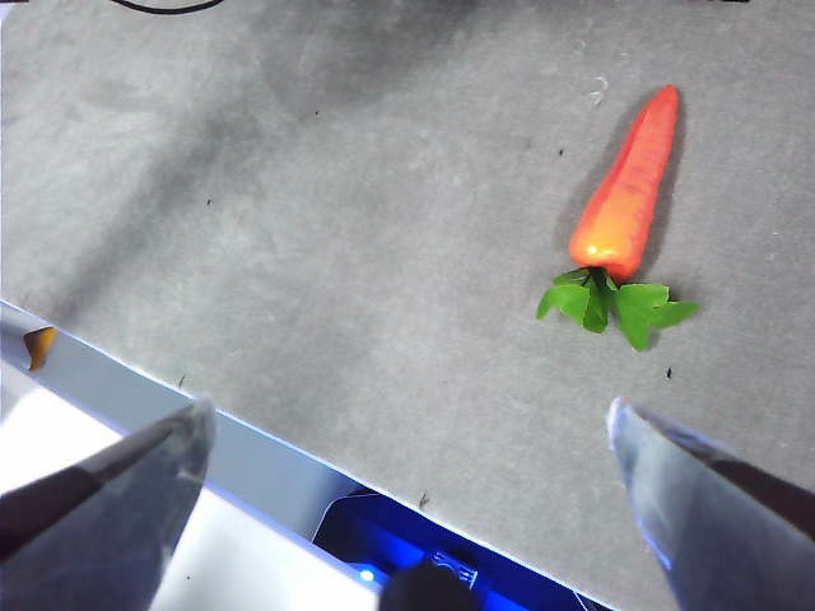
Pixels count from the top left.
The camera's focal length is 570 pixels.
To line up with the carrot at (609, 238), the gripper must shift right.
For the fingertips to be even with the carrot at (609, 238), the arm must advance 8.0 inches.
